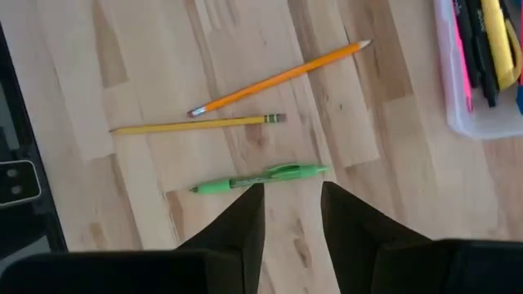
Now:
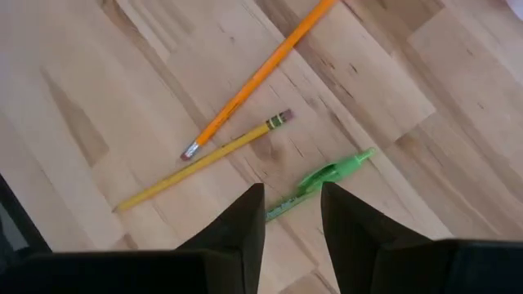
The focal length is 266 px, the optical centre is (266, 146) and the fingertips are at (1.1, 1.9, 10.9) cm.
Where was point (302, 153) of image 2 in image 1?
[280, 148]
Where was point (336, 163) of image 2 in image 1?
[301, 166]
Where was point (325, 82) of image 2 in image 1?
[317, 106]
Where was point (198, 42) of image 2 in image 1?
[239, 33]
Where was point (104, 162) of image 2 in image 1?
[118, 88]
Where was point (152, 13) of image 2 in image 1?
out of view
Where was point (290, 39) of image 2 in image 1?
[307, 65]
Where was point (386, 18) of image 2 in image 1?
[376, 83]
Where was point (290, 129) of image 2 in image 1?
[279, 128]
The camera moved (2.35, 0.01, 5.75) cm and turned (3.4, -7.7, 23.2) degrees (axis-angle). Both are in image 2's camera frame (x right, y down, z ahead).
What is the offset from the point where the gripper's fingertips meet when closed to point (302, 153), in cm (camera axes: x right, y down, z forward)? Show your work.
Same point in image 1: (280, 148)
Lens distortion: small
Without the rotation = (280, 148) rotated by (-3.4, 7.7, -23.2) degrees = (318, 151)
Shift in x = 318 - 302 = 16 px
Pixels from centre = 318 - 266 = 52 px
Depth = (focal length * move right - pixels from centre * move ahead) / shift = (266 * 2.35 - 52 * 5.75) / 16 = (625.1 - 299) / 16 = 326.1 / 16 = 20.4 cm
Right of the camera = (x - centre x) * depth / focal length = (302 - 266) * 20.4 / 266 = 2.8 cm
Down from the camera = (y - centre y) * depth / focal length = (153 - 146) * 20.4 / 266 = 0.5 cm
From the fingertips = (right, down, depth) - fingertips = (2.8, 0.5, 20.4) - (1.1, 1.9, 10.9) = (1.7, -1.4, 9.5) cm
Is that point where the fingertips would close? no
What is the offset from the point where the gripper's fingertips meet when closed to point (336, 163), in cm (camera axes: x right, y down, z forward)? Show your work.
Same point in image 1: (301, 166)
Lens distortion: small, but the point shifts too little to triangulate reliably
Depth by eye: about 18.9 cm
Right of the camera = (x - centre x) * depth / focal length = (336 - 266) * 18.9 / 266 = 5.0 cm
Down from the camera = (y - centre y) * depth / focal length = (163 - 146) * 18.9 / 266 = 1.2 cm
From the fingertips = (right, down, depth) - fingertips = (5.0, 1.2, 18.9) - (1.1, 1.9, 10.9) = (3.9, -0.7, 8.0) cm
Is that point where the fingertips would close? no
